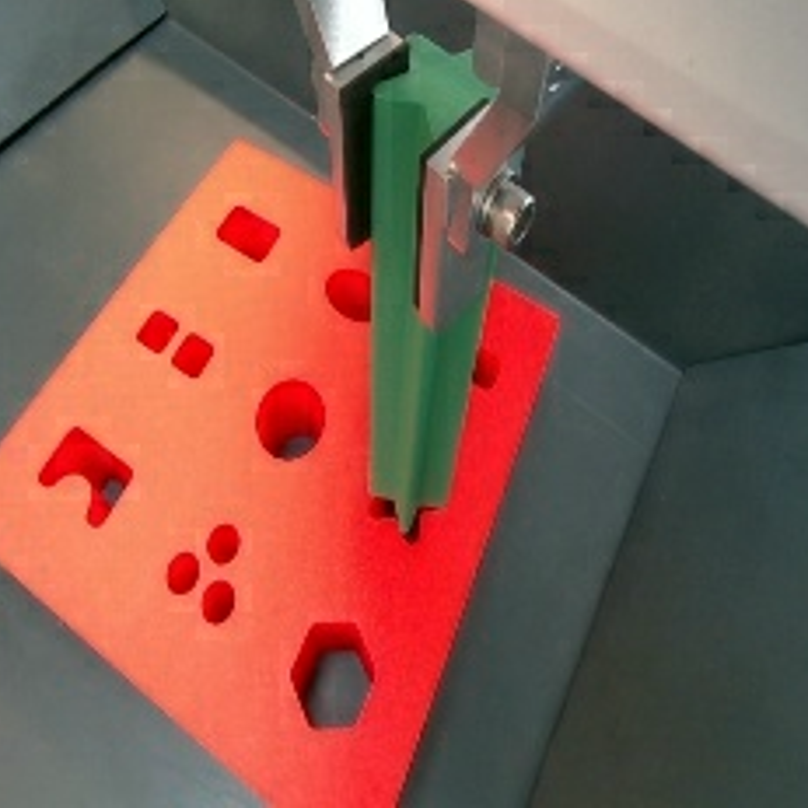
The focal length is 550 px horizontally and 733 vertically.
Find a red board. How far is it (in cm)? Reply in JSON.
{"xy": [162, 491], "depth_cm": 26.5}
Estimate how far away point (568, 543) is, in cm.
31.1
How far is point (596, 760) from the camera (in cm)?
24.6
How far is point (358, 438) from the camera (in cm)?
27.9
